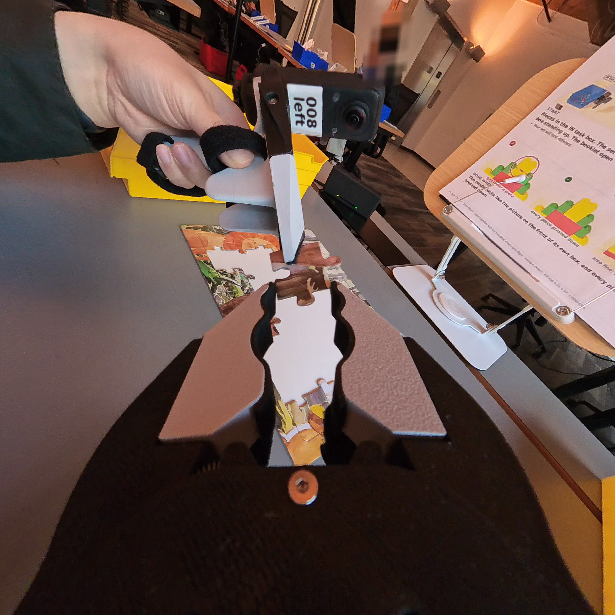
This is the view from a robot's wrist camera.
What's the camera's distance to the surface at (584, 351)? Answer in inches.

111.4 in

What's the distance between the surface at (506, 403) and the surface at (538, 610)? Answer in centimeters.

43.6 cm

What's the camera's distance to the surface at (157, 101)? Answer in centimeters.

16.6 cm

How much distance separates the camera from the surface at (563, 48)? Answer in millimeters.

4514 mm

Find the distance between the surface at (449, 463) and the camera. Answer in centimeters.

5.8 cm

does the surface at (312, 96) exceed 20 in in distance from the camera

No

